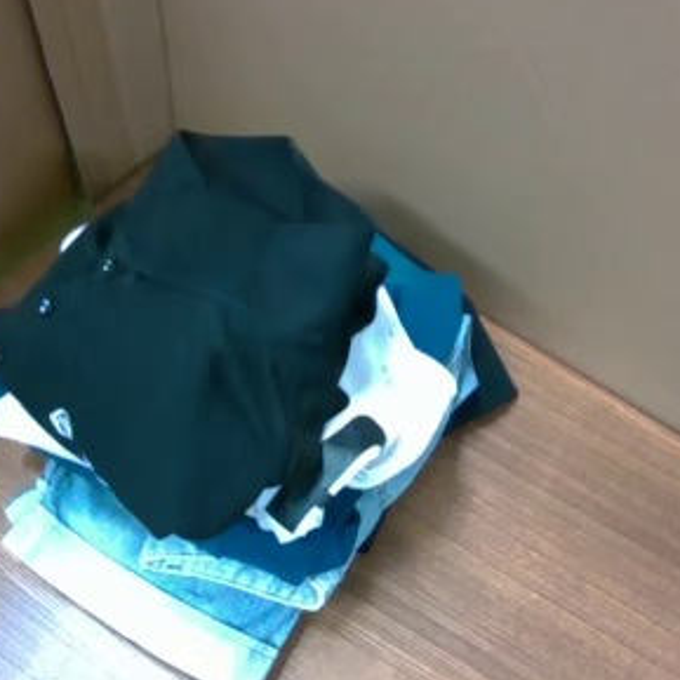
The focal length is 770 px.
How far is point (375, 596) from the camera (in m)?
0.515
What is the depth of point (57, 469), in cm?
51.1
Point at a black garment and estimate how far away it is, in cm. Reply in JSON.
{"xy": [168, 349], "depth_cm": 38.7}
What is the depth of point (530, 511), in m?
0.556
